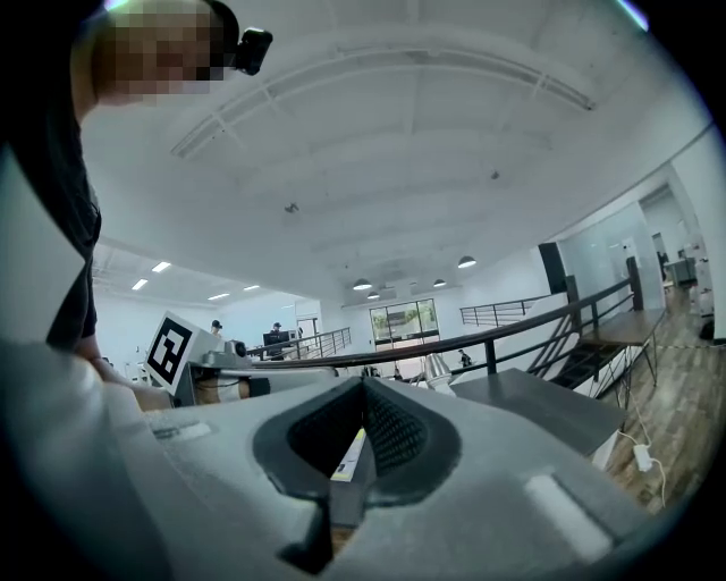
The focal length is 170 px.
What distance is the surface at (321, 163) from the camera at?
(A) 7.4 ft
(B) 4.8 ft

(A) 7.4 ft

Can you tell me whether the surface at (212, 257) or the surface at (301, 230) is closer to the camera?
(A) the surface at (212, 257)
(B) the surface at (301, 230)

(A) the surface at (212, 257)

Depth ordering question: the surface at (412, 195) in front of the surface at (465, 160) relative to the camera?
(A) Yes
(B) No

(B) No

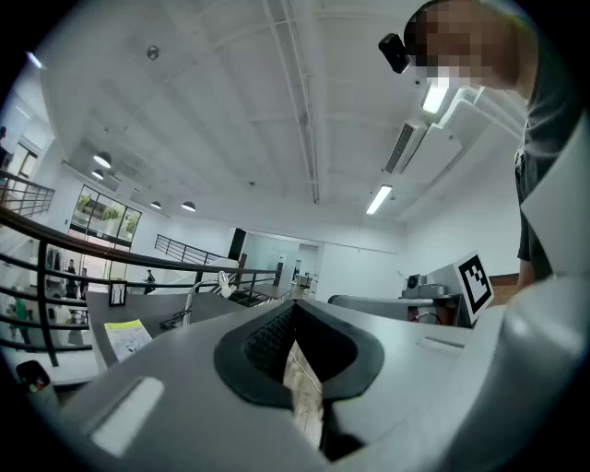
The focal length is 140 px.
What distance is the surface at (326, 148) from the camera at?
(A) 4.2 ft
(B) 8.1 ft
(C) 2.1 ft

(B) 8.1 ft

Can you tell me whether the surface at (312, 221) or the surface at (306, 142) is closer to the camera?
(A) the surface at (306, 142)
(B) the surface at (312, 221)

(A) the surface at (306, 142)

Depth ordering question: the surface at (300, 260) in front of the surface at (196, 161) relative to the camera?
(A) Yes
(B) No

(B) No

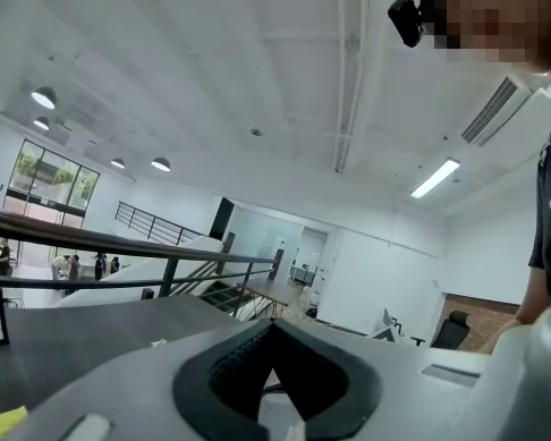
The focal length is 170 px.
What distance is the surface at (123, 152) from the camera at?
(A) 9.2 ft
(B) 5.1 ft
(C) 29.8 ft
(D) 16.6 ft

(D) 16.6 ft

Can you tell me whether the surface at (228, 133) or the surface at (153, 210) is closer to the camera?
(A) the surface at (153, 210)
(B) the surface at (228, 133)

(B) the surface at (228, 133)

Depth ordering question: the surface at (167, 166) in front of the surface at (127, 186) relative to the camera?
(A) Yes
(B) No

(A) Yes

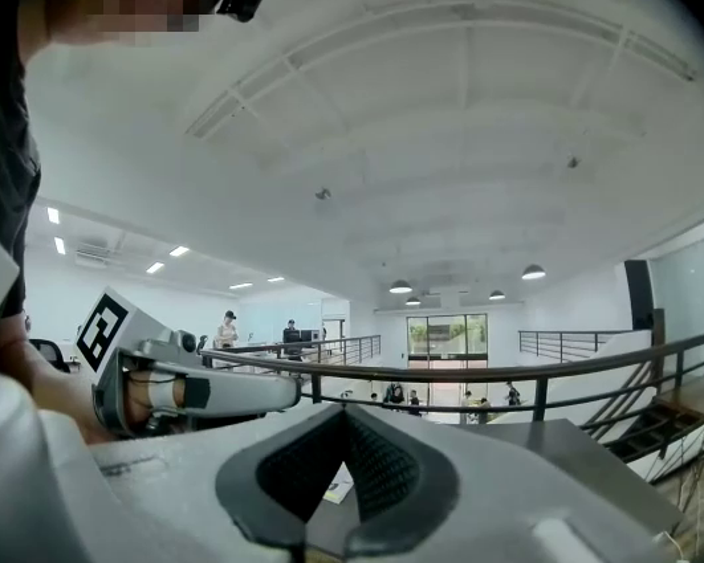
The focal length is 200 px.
What distance is the surface at (268, 174) from the camera at?
(A) 15.8 ft
(B) 9.2 ft

(B) 9.2 ft

Can you tell me whether the surface at (412, 378) or the surface at (405, 212) is closer to the camera?
(A) the surface at (405, 212)
(B) the surface at (412, 378)

(B) the surface at (412, 378)

Depth ordering question: the surface at (306, 269) in front of the surface at (333, 171) relative to the camera?
(A) No
(B) Yes

(A) No

